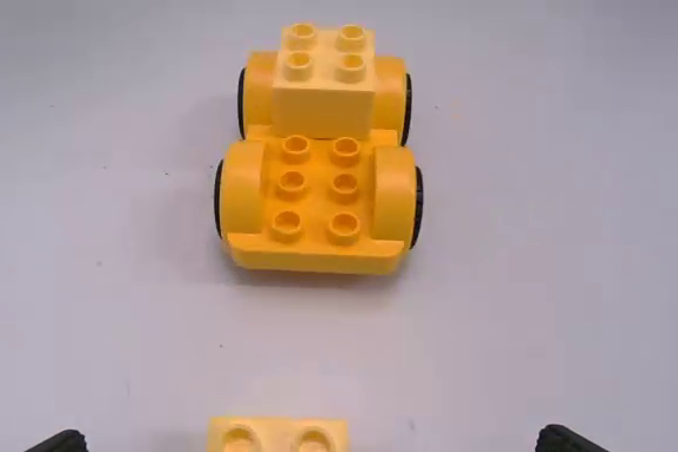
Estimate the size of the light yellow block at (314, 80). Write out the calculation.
Actual size ≈ 3.1 cm
Edges: (274, 80), (376, 82)
Size in the image = sqrt((376 - 274)^2 + (82 - 80)^2) = 102 px
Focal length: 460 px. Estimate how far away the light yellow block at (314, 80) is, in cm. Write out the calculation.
Distance = focal length * actual size / size in the image = 460 * 3.1 / 102 = 14.0 cm
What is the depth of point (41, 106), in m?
0.194
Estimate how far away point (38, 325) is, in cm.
13.9
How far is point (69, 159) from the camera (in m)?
0.177
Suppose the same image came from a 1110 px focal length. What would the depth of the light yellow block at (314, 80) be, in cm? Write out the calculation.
Distance = focal length * actual size / size in the image = 1110 * 3.1 / 102 = 33.7 cm
